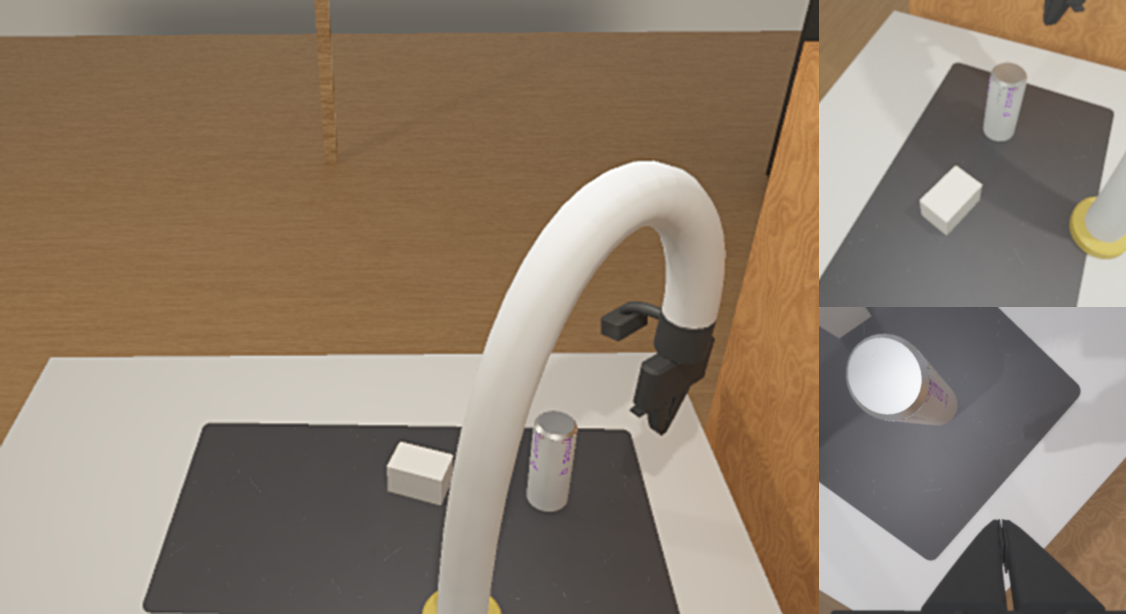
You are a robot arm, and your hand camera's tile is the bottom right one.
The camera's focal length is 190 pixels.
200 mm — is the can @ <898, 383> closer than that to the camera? Yes.
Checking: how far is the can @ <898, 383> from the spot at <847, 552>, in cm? The distance is about 29.1 cm.
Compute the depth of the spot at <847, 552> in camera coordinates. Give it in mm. 303 mm from the camera.
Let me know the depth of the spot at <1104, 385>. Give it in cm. Roughly 24.0 cm.
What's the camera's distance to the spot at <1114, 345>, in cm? 23.2 cm from the camera.
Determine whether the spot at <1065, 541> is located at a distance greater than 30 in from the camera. No.
